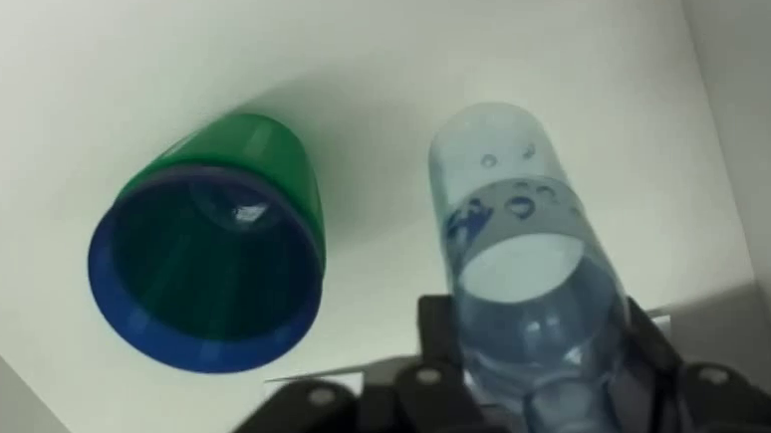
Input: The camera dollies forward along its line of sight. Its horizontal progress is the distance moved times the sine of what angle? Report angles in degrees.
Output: 27
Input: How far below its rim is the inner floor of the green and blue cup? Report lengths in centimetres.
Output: 8
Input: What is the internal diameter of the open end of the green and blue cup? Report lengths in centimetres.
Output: 7
